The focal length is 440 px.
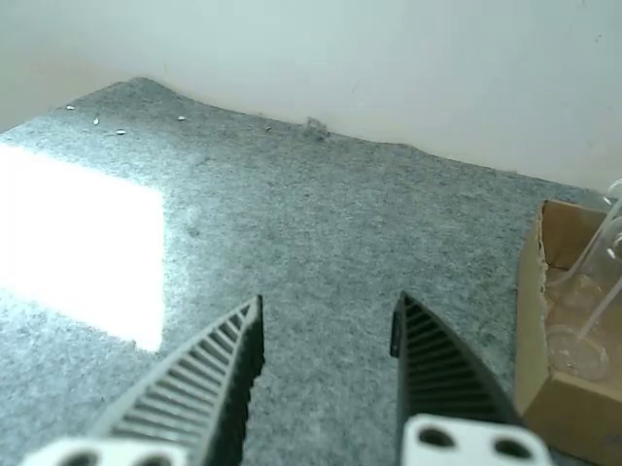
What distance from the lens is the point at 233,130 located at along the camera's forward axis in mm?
502

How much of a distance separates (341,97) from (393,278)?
249 millimetres

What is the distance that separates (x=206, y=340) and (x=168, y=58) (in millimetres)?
527

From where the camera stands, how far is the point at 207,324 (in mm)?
277

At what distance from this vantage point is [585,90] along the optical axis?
394 mm

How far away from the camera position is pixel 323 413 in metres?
0.235

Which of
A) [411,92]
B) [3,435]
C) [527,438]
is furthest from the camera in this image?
[411,92]

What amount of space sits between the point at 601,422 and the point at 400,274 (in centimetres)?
15.3

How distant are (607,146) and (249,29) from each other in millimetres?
381

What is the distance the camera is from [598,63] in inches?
14.90

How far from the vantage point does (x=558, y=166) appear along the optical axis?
0.441 metres

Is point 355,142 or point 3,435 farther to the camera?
point 355,142

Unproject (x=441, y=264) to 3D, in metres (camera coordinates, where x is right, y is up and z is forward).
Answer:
(0.100, -0.023, 0.334)

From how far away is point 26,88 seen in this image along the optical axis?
2.221 feet

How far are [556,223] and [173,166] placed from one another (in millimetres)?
337

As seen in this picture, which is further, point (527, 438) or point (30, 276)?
point (30, 276)

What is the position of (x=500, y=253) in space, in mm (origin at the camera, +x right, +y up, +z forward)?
(150, -15, 348)

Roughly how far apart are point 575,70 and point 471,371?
397mm

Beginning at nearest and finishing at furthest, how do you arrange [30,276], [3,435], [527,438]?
[527,438]
[3,435]
[30,276]

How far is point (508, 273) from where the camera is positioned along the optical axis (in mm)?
330

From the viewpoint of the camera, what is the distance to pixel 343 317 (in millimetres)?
287

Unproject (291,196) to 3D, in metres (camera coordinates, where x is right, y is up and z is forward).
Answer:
(-0.017, 0.035, 0.399)
